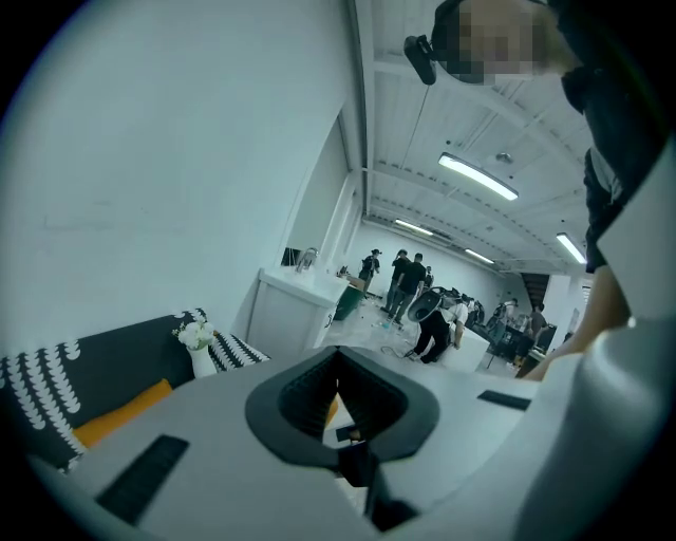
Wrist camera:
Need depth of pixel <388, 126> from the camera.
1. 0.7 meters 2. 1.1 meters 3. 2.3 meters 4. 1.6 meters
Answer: 4
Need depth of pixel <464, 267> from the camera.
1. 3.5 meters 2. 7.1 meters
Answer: 1
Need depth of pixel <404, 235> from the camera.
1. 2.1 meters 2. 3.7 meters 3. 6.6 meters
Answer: 2
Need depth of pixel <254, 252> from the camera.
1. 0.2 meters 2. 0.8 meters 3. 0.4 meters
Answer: 2
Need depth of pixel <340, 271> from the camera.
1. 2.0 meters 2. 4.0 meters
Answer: 2
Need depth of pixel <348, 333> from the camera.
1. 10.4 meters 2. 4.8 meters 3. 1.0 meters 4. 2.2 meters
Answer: 4
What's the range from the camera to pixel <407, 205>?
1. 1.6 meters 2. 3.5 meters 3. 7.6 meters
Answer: 2
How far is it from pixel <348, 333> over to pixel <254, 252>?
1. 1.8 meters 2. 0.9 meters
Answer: 1
